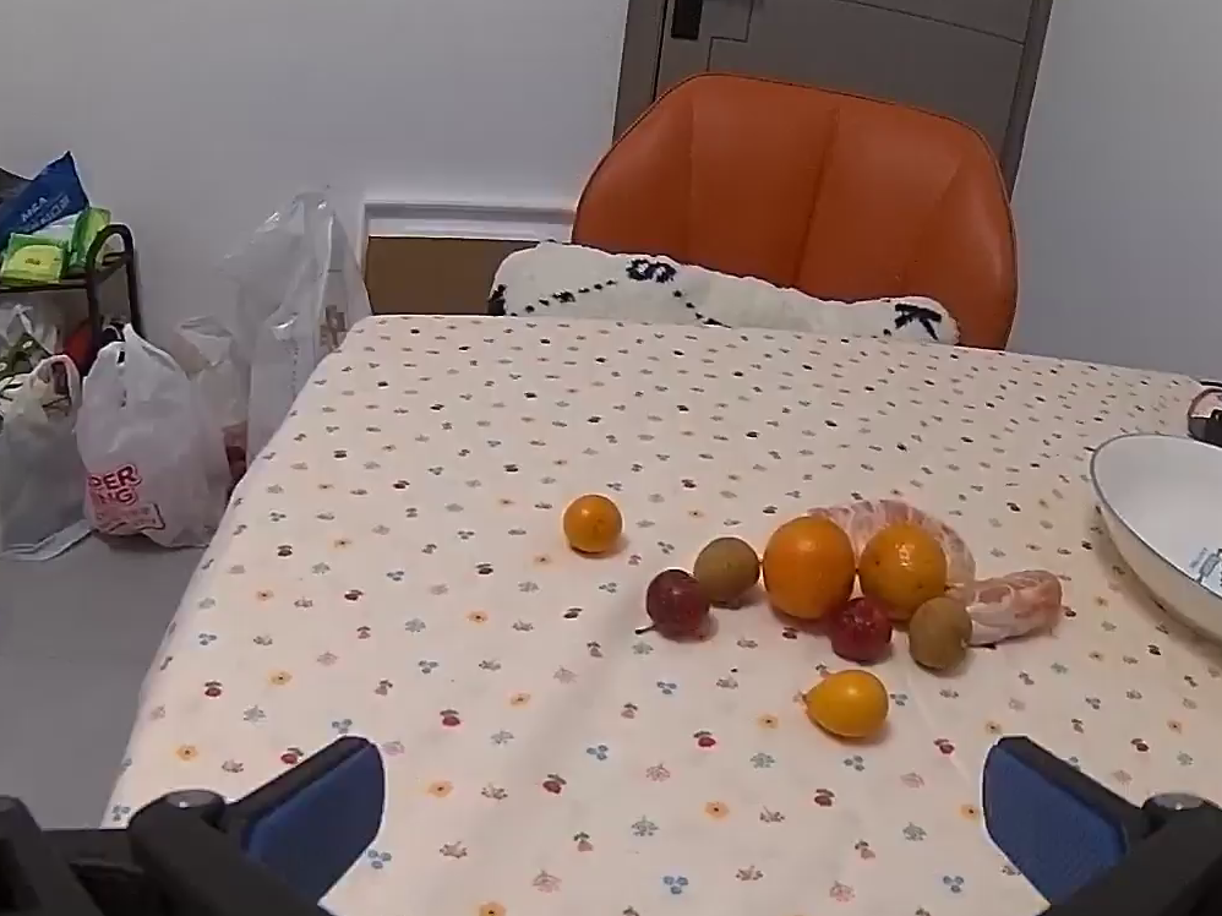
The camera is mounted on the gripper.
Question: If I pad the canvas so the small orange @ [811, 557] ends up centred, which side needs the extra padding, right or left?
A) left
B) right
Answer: B) right

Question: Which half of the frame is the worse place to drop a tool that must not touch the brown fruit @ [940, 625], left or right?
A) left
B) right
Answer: B) right

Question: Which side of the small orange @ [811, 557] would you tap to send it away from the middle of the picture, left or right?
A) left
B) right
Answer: A) left

